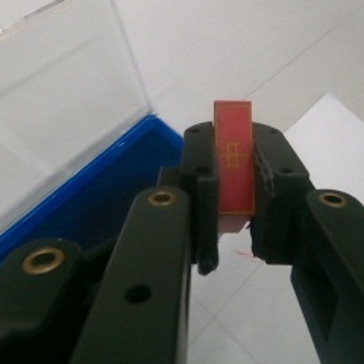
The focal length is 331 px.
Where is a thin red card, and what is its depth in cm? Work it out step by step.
Pixel: (234, 156)
Edges: (231, 100), (236, 230)
Size in pixels = √((236 - 231)² + (230 - 100)²) = 130 px
True size ≈ 4.3 cm
Distance = focal length · true size / size in pixels = 331 · 4.3 / 130 = 10.9 cm
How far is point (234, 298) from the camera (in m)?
0.19
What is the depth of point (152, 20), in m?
0.28
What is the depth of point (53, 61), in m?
0.25
